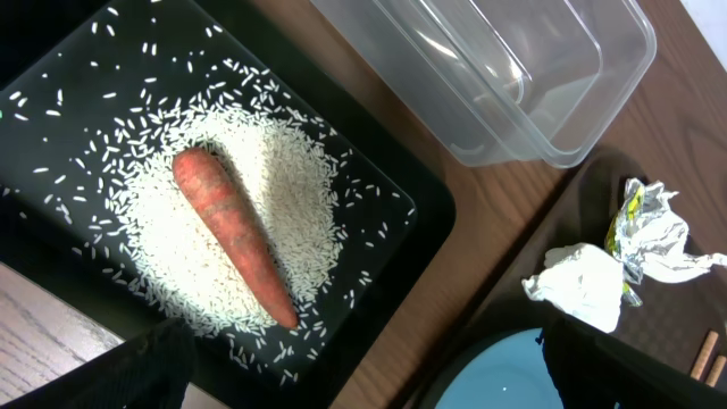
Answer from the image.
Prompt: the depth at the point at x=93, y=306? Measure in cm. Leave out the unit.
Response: 19.9

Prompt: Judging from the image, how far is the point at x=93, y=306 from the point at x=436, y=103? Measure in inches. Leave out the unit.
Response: 9.5

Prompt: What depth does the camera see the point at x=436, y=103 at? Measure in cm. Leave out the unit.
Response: 25.9

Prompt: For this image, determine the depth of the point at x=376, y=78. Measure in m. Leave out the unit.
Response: 0.283

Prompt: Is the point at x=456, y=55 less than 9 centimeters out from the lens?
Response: No.

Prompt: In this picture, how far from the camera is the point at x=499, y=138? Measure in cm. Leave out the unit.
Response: 23.6

